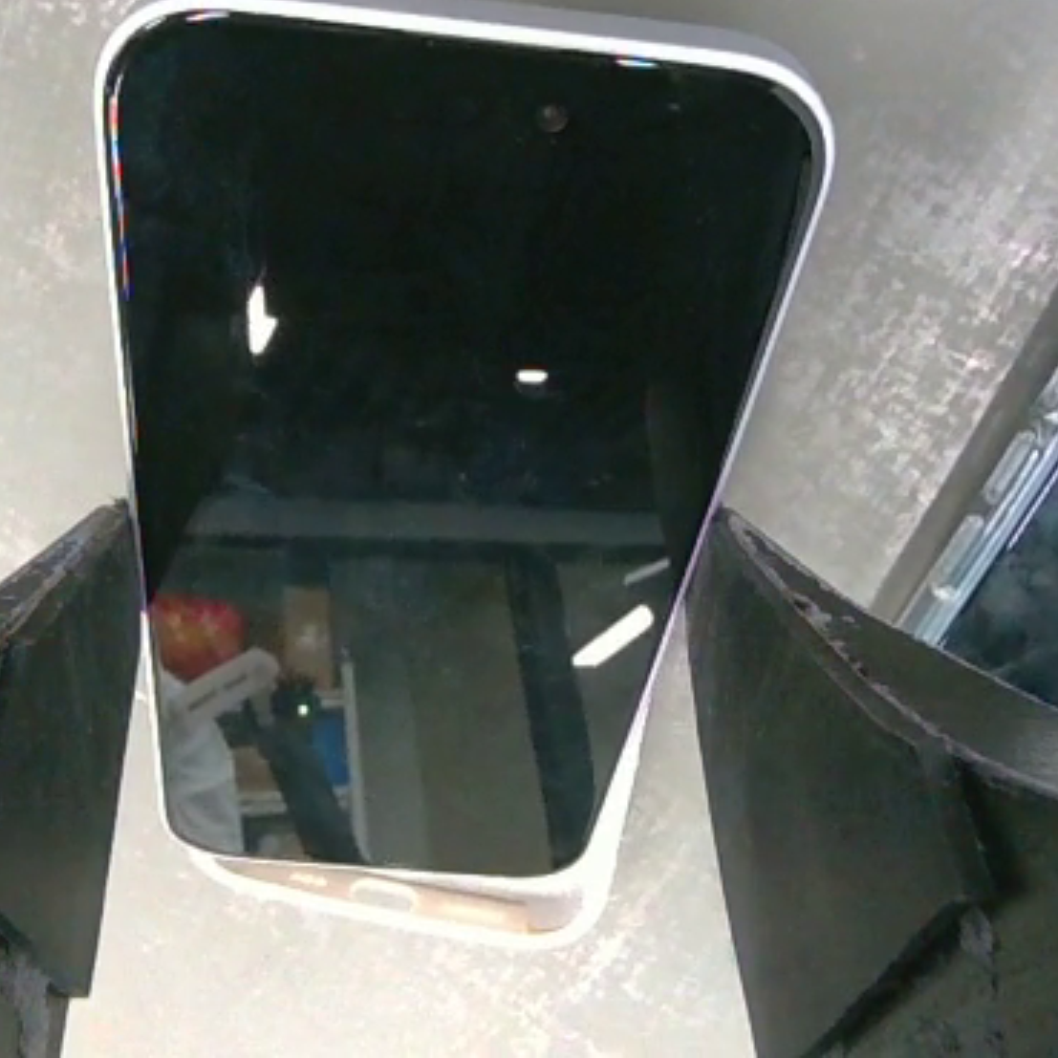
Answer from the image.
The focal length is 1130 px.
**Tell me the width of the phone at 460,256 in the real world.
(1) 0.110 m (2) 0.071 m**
(2) 0.071 m

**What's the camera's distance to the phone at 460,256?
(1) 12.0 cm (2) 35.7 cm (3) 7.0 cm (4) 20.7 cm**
(1) 12.0 cm

